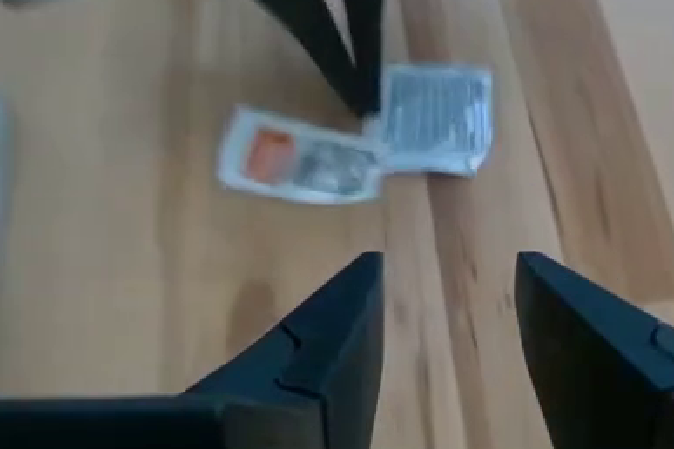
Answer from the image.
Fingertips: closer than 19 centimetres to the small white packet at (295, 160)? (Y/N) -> Y
